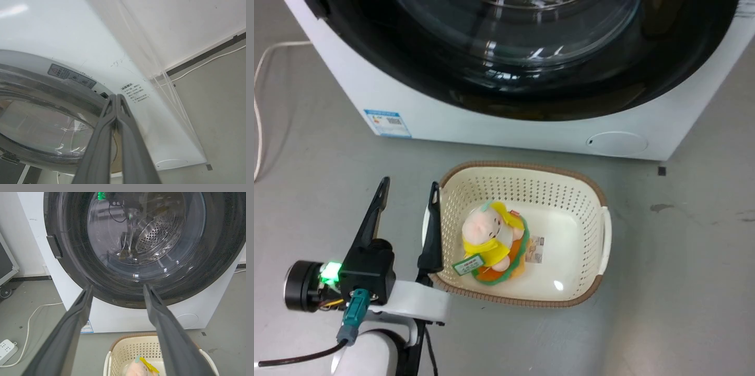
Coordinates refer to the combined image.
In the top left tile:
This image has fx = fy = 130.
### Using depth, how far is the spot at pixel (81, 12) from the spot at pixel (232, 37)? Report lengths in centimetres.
about 82.1 cm

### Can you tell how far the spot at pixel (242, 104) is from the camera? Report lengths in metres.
about 0.539 m

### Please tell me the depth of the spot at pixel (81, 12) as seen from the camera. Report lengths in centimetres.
about 13.2 cm

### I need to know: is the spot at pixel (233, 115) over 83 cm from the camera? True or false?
false

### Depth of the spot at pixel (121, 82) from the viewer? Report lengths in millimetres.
about 193 mm

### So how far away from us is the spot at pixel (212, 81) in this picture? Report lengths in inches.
about 27.0 in

